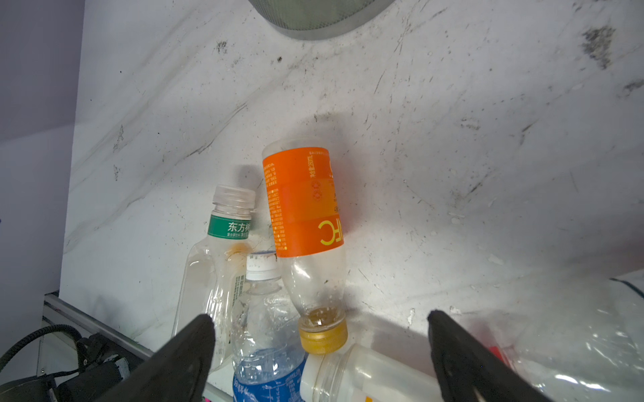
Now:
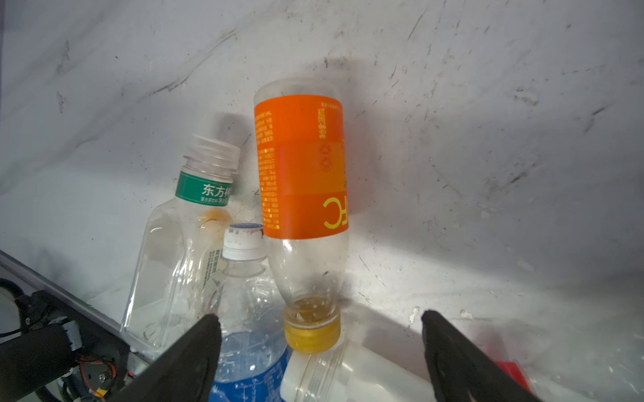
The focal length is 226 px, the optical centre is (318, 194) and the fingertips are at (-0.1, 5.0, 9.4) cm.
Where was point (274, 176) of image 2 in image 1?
[280, 209]
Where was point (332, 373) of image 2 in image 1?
[342, 372]
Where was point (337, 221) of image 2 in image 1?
[331, 239]
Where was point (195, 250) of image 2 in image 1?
[224, 276]
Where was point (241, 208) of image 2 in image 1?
[259, 239]
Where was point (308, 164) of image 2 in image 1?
[304, 198]
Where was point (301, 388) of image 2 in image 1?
[316, 387]
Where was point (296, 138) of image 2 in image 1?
[293, 180]
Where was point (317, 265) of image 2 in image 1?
[319, 276]
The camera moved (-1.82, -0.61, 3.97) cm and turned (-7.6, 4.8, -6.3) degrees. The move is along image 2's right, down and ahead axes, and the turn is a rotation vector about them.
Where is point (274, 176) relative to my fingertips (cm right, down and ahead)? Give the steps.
In image 1: (280, 209)
Lens distortion: small, but non-square pixels can throw off triangulation
Estimated depth: about 13.1 cm
Right of the camera = (x - centre x) * depth / focal length = (274 - 318) * 13.1 / 226 = -2.6 cm
Down from the camera = (y - centre y) * depth / focal length = (176 - 194) * 13.1 / 226 = -1.0 cm
From the fingertips = (right, down, depth) - fingertips = (-2.6, -1.0, 13.1) - (-0.1, 5.0, 9.4) = (-2.5, -6.0, 3.7) cm
If I closed now, would that point be between the fingertips? no
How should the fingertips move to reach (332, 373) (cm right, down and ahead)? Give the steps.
In image 1: (342, 372)
Lens distortion: small
Without the rotation = (342, 372) rotated by (7.6, -4.8, 6.3) degrees = (305, 328)
Shift in y = 328 - 373 = -45 px
Pixels from centre = 328 - 194 = 134 px
Depth = (focal length * move down - pixels from centre * move ahead) / shift = (226 * (-0.61) - 134 * 3.97) / (-45) = (-137.86 - 531.98) / (-45) = -669.84 / (-45) = 14.9 cm
Right of the camera: about 1.0 cm
Down from the camera: about 11.0 cm
From the fingertips = (right, down, depth) - fingertips = (1.0, 11.0, 14.9) - (-0.1, 5.0, 9.4) = (1.1, 6.0, 5.5) cm
If I closed now, would that point be between the fingertips? no
